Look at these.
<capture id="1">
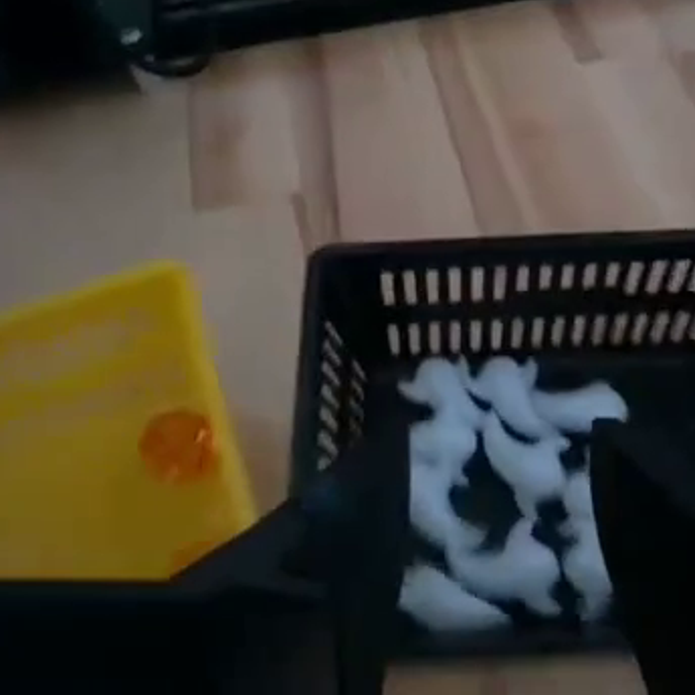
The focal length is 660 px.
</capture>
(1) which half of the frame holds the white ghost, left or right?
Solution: Right.
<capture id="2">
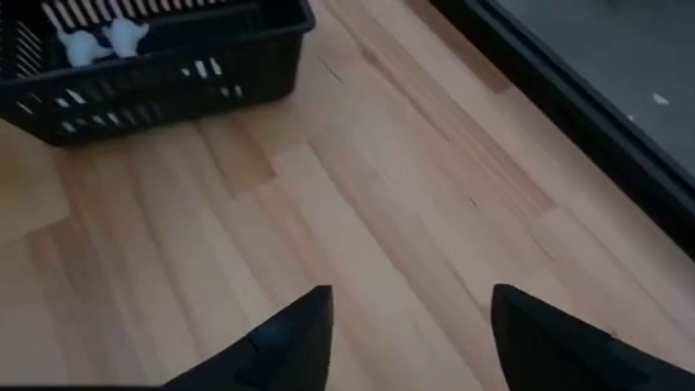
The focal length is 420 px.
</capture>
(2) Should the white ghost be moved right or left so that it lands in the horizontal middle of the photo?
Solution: Right.
